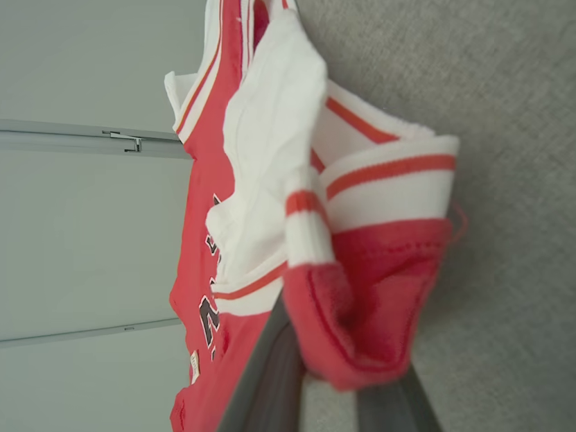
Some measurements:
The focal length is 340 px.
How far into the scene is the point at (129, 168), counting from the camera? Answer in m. 0.847 m.
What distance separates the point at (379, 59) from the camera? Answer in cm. 10.3 cm.
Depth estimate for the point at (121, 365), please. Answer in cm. 131.2 cm.
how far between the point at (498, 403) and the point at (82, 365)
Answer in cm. 148.8 cm.
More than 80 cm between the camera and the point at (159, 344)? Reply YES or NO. YES.
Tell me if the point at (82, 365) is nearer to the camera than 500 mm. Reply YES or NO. NO.
